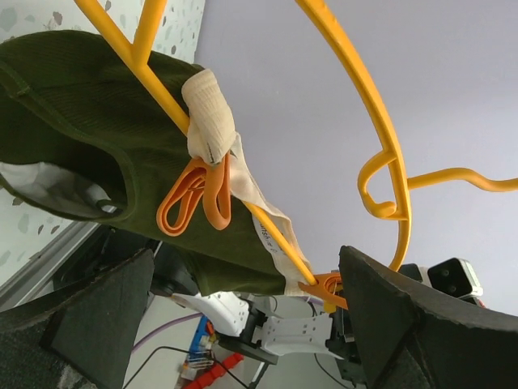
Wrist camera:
> need to line the fingers up with the orange clip seen at (184, 190), which way, left or right?
Left.
> Please estimate how far the orange clip seen at (184, 190) lies ahead of the gripper tips along its pointing axis. Report lengths in centimeters. A rough figure will do. Write numbers in words.
Three centimetres.
